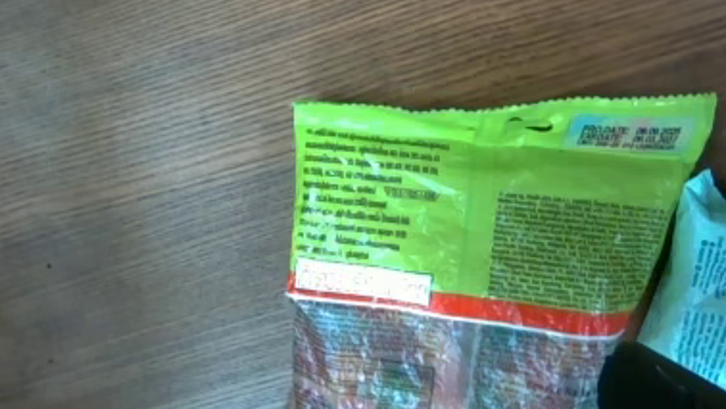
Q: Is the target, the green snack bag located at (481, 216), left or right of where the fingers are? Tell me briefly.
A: Right, no doubt.
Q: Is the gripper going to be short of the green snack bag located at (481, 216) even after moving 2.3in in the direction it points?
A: Yep.
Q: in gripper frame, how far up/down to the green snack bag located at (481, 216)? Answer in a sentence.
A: You'd move 1.7in down.
